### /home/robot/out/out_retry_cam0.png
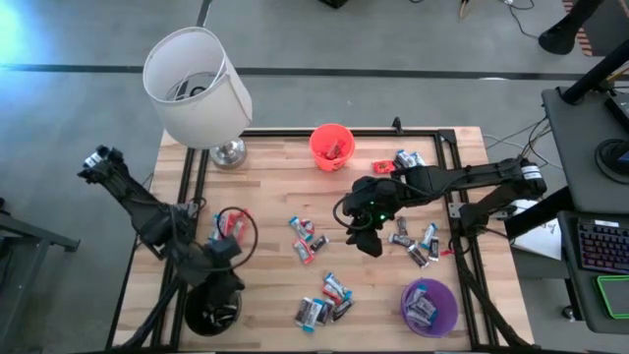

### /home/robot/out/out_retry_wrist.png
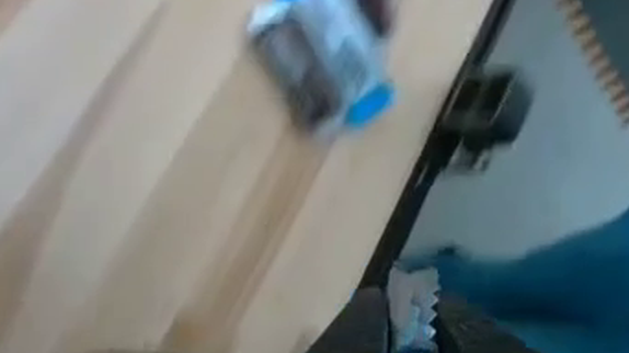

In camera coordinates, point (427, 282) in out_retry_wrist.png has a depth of 10.3 cm.
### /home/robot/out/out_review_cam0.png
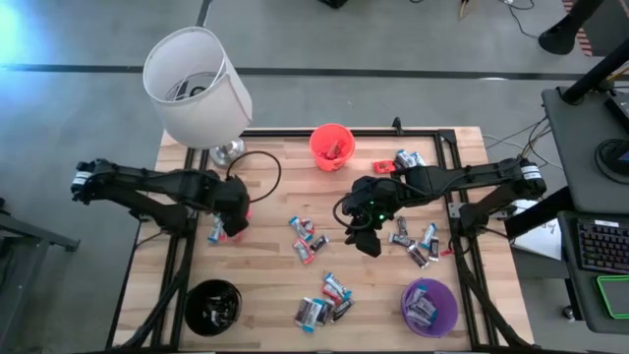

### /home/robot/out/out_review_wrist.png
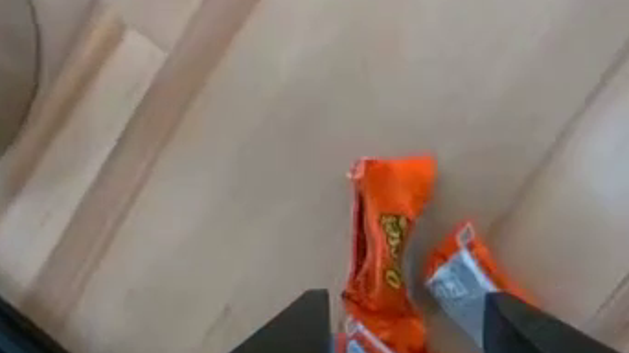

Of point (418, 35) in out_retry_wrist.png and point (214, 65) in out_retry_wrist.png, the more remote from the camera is point (418, 35) in out_retry_wrist.png.
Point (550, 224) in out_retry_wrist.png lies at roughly 179.9 cm from the camera.
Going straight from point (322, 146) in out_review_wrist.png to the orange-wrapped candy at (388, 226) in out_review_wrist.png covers 5.3 cm.
